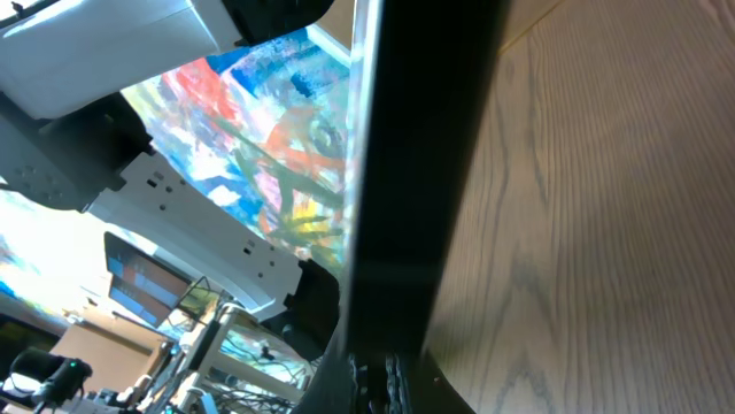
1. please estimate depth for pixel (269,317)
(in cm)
Looks like 38.5 cm.
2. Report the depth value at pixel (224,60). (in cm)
Depth: 91.1 cm.
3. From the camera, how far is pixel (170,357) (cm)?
It's about 226.0 cm away.
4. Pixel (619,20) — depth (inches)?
I'd say 17.9 in.
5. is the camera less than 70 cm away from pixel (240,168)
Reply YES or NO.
NO
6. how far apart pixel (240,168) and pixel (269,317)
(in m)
It comes to 0.906 m.
